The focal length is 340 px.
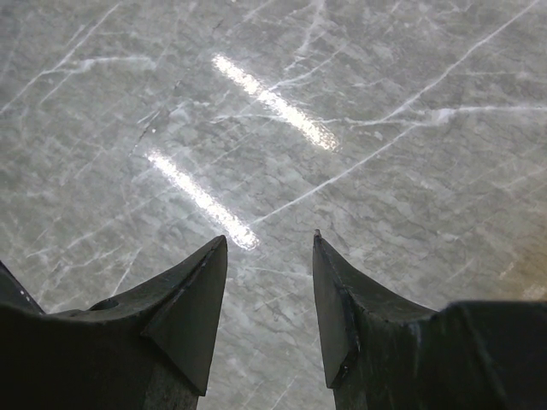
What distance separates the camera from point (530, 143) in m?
0.269

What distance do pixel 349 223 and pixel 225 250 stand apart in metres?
0.178

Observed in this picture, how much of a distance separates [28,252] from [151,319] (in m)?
0.437

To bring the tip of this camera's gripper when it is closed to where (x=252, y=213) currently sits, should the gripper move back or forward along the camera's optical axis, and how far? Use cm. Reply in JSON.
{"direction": "forward", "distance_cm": 18.0}

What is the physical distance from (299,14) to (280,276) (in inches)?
9.89

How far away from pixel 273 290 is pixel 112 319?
10.72 inches

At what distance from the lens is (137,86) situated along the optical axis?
0.365 metres

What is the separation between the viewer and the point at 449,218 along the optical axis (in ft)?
0.931

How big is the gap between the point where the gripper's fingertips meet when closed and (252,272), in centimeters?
18.7

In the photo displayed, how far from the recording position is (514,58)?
272 mm

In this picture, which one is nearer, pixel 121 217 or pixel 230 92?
pixel 230 92

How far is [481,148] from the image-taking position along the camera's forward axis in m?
0.278

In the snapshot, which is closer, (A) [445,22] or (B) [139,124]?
(A) [445,22]

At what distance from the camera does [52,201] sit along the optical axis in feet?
1.291

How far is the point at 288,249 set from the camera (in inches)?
12.56

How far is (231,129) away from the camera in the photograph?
13.21 inches

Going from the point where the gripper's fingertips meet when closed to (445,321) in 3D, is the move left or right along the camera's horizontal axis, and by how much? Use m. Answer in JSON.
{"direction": "right", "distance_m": 0.023}

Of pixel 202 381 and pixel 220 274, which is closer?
pixel 202 381

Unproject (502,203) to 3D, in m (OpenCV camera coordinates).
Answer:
(0.183, 0.000, 0.273)

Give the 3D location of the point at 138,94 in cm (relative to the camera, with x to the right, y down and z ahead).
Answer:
(-15.5, -11.9, 36.4)

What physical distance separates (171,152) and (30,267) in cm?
23.4

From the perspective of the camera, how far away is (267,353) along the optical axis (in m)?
0.323

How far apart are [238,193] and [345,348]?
269mm

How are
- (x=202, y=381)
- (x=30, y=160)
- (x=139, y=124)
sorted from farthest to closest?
(x=30, y=160) → (x=139, y=124) → (x=202, y=381)

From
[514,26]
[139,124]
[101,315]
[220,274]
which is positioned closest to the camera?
[101,315]

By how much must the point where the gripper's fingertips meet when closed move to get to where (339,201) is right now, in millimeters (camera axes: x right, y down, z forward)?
(60, -20, 158)

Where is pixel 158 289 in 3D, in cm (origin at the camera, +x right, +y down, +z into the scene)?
(-3.2, 2.3, 8.8)
